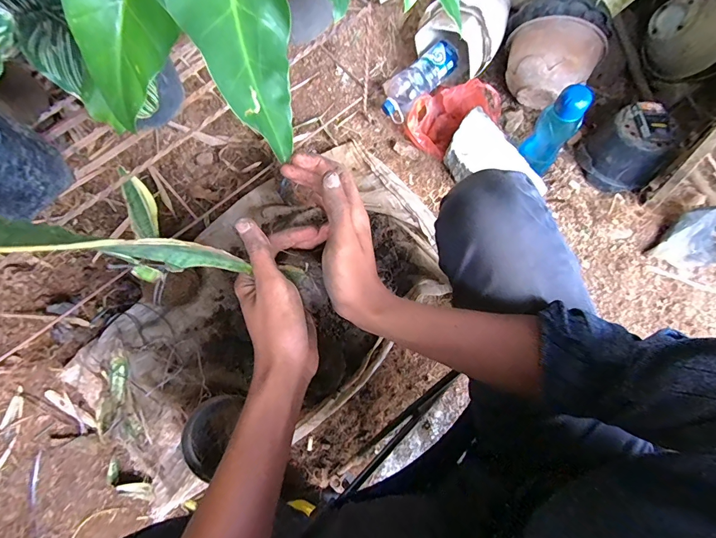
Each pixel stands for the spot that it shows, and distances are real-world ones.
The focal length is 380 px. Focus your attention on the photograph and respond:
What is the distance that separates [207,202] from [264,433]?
0.732m

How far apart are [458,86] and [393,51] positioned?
23.7cm

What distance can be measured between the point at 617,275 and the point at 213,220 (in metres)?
0.897

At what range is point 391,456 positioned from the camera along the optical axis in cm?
74.3

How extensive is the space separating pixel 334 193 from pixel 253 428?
18.2 cm

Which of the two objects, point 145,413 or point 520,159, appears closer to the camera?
point 145,413

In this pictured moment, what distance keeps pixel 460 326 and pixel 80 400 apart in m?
0.834

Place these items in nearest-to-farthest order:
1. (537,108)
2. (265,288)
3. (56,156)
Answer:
(265,288) < (56,156) < (537,108)

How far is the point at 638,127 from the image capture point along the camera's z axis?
0.769 metres

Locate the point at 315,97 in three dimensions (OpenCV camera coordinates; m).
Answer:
(-0.113, -0.460, 1.013)

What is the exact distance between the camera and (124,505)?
0.729 metres

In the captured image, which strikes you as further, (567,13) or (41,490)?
(567,13)

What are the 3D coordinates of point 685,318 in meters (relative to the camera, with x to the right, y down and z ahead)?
(0.673, 0.103, 0.776)

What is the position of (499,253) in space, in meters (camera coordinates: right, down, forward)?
(0.143, -0.016, 0.379)

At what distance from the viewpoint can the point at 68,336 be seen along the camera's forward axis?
819 millimetres

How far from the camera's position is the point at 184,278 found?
788mm

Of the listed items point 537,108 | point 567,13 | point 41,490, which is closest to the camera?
point 41,490

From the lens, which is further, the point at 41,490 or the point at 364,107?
the point at 364,107

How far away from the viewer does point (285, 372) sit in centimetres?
28.9

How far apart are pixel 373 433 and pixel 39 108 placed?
1.065 m

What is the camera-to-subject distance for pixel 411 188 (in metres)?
0.917

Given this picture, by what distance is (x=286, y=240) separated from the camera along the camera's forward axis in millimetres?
318

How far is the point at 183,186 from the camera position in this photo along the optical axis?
93.5 cm
